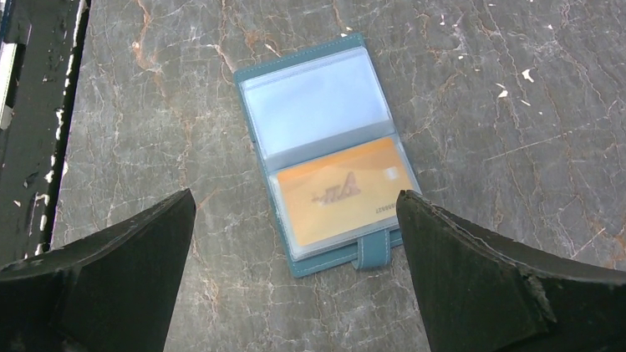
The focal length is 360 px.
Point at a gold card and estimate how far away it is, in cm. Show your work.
Location: (340, 189)
Edges: (285, 210), (406, 171)
Apparent size = sqrt((406 - 285)**2 + (210 - 171)**2) = 127 px
Physical size ~ 8.7 cm
Depth = focal length * physical size / apparent size = 360 * 8.7 / 127 = 24.7 cm
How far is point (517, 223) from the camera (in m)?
0.254
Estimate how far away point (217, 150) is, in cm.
26.9
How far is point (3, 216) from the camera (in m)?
0.262
